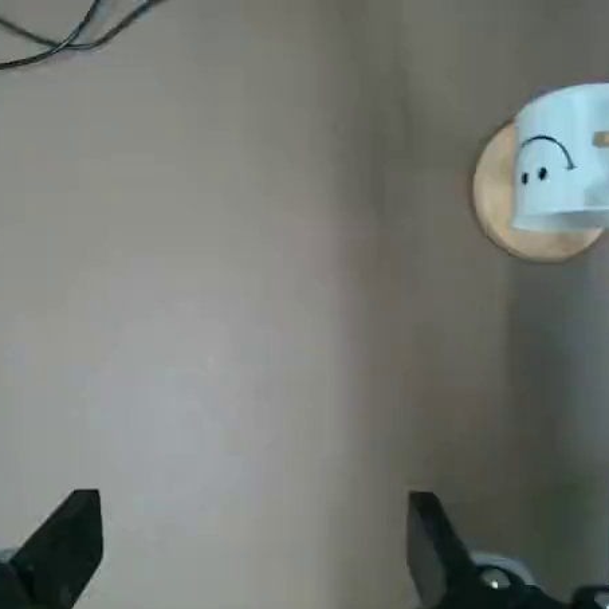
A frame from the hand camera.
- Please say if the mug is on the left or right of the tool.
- right
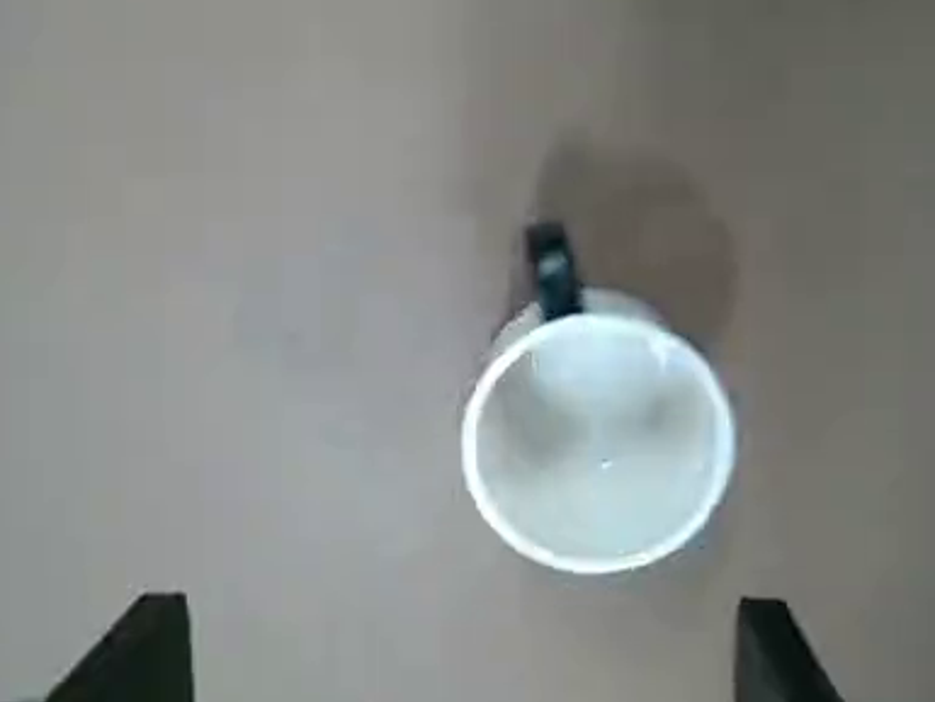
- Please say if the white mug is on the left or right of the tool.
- right
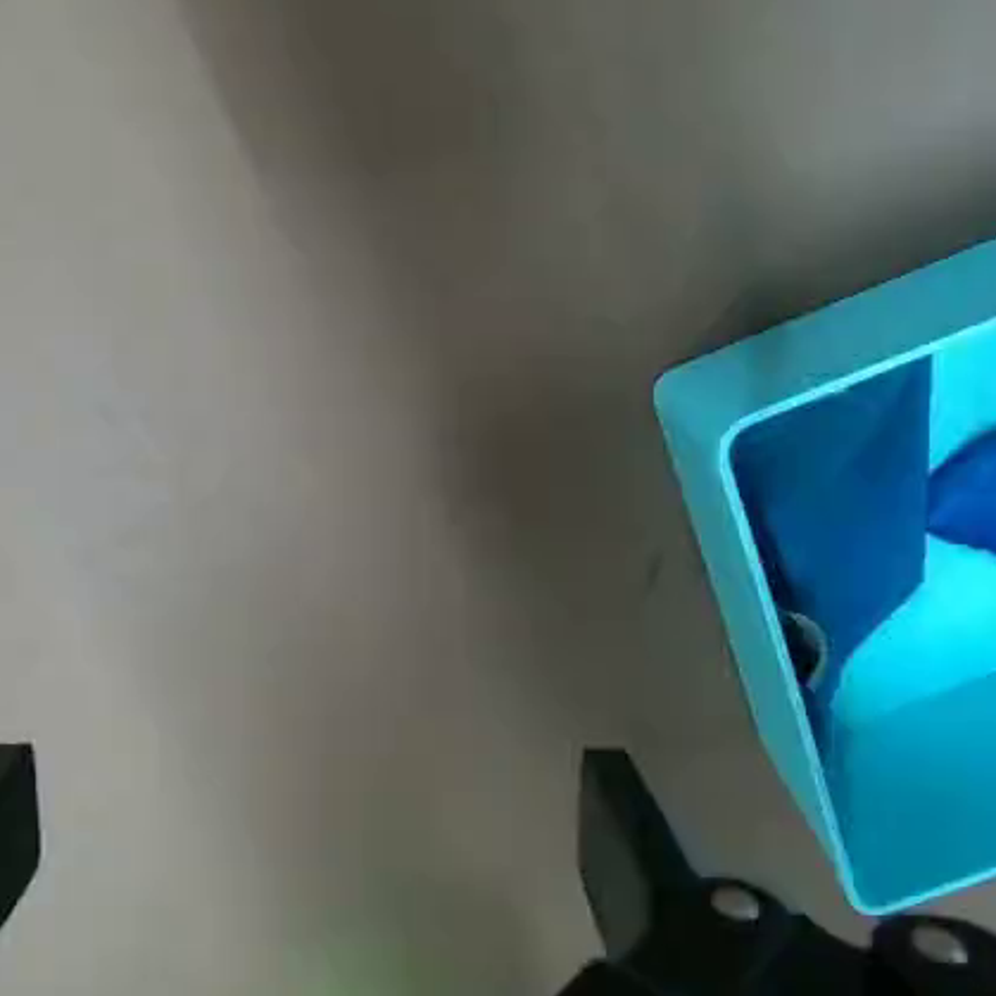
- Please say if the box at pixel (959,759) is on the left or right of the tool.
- right
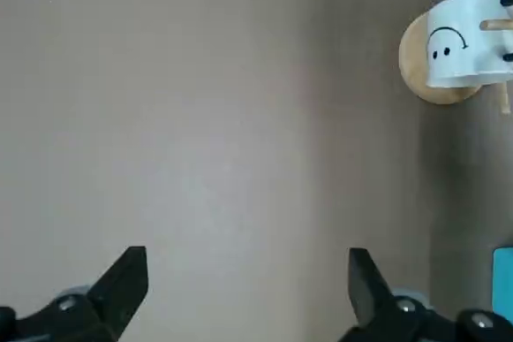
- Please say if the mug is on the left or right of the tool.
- right
